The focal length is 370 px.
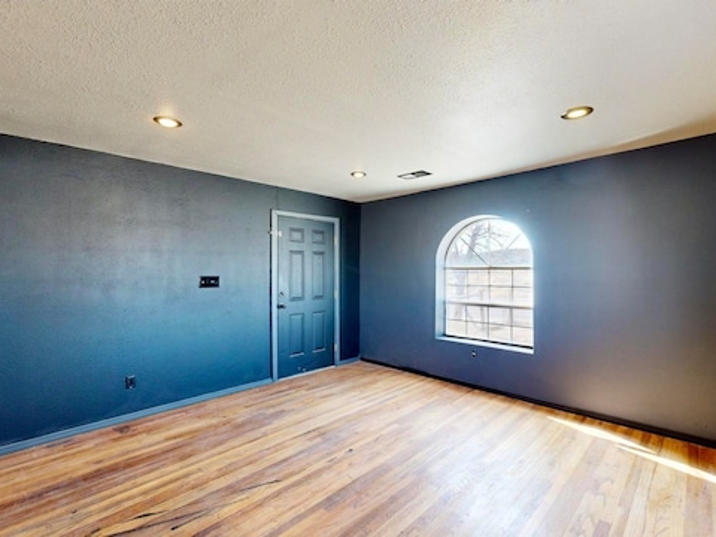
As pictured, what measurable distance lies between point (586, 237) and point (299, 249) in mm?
3147

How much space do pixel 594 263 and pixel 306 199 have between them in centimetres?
328

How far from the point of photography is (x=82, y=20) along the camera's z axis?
153 centimetres

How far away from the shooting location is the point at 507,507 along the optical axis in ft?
6.68

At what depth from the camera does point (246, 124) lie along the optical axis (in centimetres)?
259

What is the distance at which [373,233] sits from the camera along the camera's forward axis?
5.28 metres

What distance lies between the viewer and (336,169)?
3677 mm

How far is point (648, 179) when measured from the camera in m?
2.90

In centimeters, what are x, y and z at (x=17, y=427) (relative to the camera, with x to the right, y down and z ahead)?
(-251, 117, 288)

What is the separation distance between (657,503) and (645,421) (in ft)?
3.66

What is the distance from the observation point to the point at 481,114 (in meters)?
2.33

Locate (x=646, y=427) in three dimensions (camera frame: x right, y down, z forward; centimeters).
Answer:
(232, 128, 290)

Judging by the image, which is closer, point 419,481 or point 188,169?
point 419,481

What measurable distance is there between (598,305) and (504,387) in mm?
1261

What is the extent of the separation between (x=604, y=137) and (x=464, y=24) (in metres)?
1.88

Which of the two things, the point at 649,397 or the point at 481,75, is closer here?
the point at 481,75

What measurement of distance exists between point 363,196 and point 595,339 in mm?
3142

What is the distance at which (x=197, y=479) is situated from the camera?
2407 mm

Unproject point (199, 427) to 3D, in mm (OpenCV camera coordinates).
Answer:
(-1327, 1332, 3205)

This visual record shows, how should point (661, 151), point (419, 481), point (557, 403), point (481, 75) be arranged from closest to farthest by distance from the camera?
point (481, 75) → point (419, 481) → point (661, 151) → point (557, 403)

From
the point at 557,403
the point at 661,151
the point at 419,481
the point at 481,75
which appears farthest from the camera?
the point at 557,403

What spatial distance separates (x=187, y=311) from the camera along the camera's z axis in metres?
3.77
